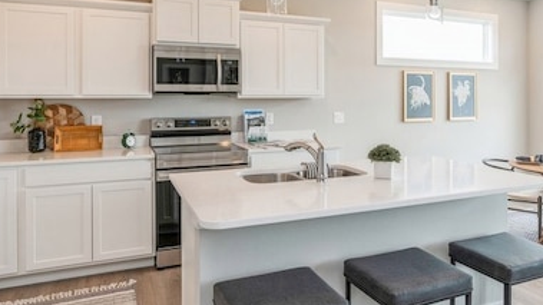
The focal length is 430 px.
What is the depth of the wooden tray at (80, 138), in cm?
361.3
